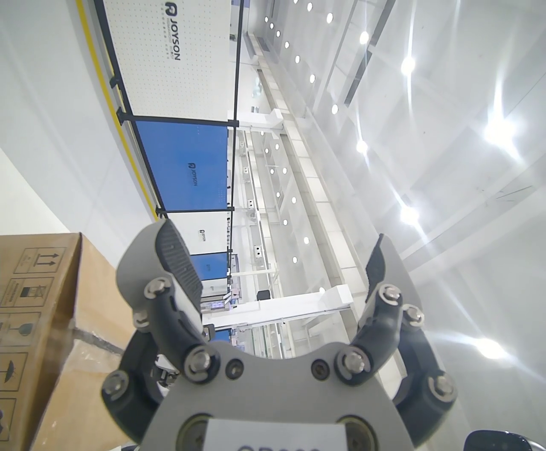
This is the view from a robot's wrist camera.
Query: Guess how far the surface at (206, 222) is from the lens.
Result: 3.394 metres
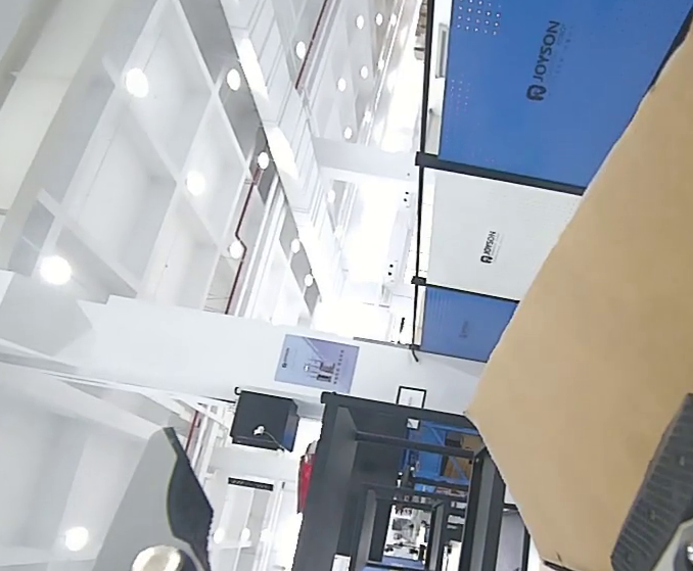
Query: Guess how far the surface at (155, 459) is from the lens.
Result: 0.110 metres
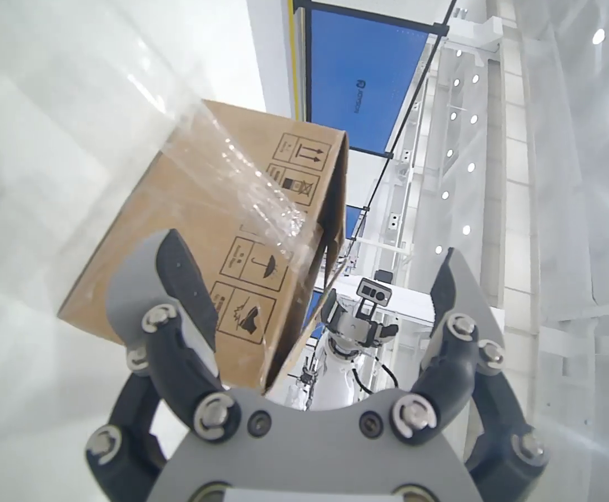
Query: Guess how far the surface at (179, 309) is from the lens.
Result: 0.085 metres
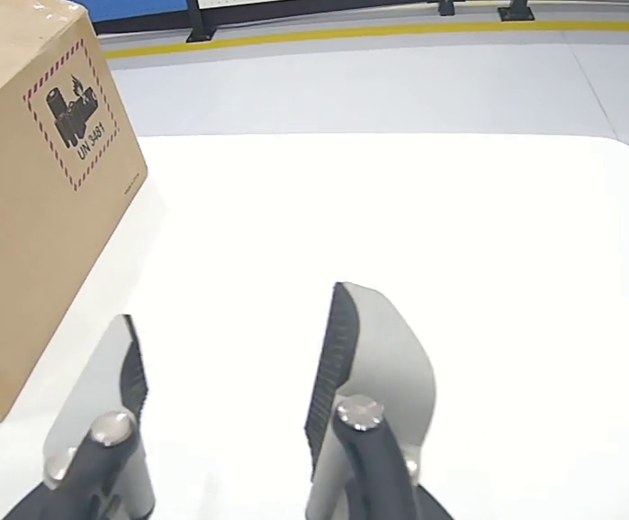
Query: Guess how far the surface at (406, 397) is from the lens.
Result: 0.093 metres
